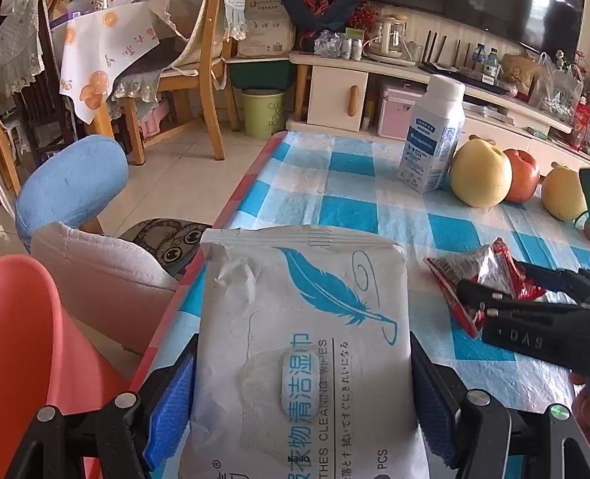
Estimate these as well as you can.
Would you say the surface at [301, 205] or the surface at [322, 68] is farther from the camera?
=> It would be the surface at [322, 68].
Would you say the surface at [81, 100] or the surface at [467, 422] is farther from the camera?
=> It would be the surface at [81, 100].
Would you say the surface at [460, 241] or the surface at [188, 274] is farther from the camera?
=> It would be the surface at [460, 241].
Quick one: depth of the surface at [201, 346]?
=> 9.9 centimeters or so.
